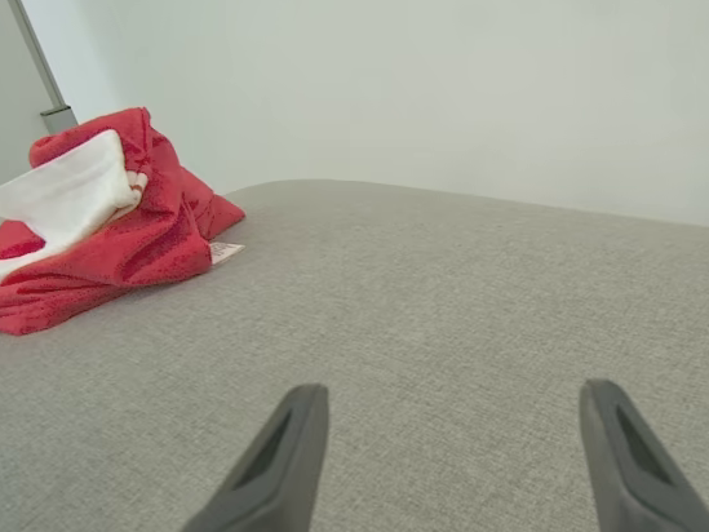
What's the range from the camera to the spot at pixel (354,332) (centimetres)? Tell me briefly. Depth: 30.1 centimetres.
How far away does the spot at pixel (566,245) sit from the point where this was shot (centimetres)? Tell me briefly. Around 35.2 centimetres.
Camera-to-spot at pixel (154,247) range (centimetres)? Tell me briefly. Roughly 40.7 centimetres from the viewpoint.
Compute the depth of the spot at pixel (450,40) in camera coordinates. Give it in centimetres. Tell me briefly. The depth is 65.5 centimetres.
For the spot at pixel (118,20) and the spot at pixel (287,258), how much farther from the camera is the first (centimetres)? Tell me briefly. Something like 66.5 centimetres.
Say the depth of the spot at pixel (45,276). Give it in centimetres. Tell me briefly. I'd estimate 40.7 centimetres.
